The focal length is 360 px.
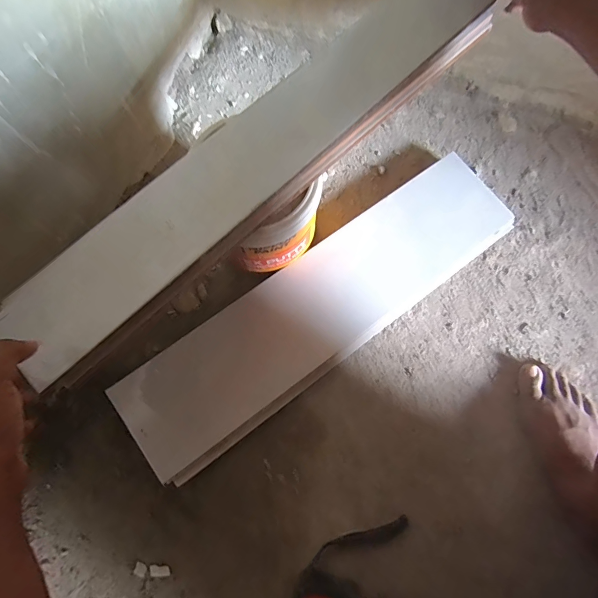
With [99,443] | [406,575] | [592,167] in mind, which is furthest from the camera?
[592,167]

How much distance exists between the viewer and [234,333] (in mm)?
521

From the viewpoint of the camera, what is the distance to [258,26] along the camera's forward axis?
0.616 meters

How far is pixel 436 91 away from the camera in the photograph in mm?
610

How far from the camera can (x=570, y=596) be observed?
43.7 centimetres

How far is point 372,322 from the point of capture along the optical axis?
52.1 centimetres

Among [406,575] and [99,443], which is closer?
[406,575]

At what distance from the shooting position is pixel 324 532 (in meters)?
0.466

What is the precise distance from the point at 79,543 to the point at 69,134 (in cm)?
52.1

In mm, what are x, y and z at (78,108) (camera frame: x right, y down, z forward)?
(-254, -219, 413)

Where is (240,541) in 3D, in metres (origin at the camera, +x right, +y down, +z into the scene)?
(-0.076, 0.315, 0.466)

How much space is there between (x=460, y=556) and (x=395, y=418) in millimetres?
180

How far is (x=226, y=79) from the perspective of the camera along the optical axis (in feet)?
2.038

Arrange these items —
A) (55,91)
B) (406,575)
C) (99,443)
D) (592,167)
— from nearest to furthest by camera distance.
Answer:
(55,91)
(406,575)
(99,443)
(592,167)

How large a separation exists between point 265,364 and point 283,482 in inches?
6.20

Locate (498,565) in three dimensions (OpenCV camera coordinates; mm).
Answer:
(251, 335, 452)

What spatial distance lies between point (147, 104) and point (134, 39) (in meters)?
0.085

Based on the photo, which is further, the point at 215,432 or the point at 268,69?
the point at 268,69

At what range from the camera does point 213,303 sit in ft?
1.745

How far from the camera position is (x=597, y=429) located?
462 mm

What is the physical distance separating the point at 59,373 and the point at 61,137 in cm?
26.9

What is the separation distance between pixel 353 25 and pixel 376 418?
23.24 inches

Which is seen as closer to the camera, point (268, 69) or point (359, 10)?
point (359, 10)
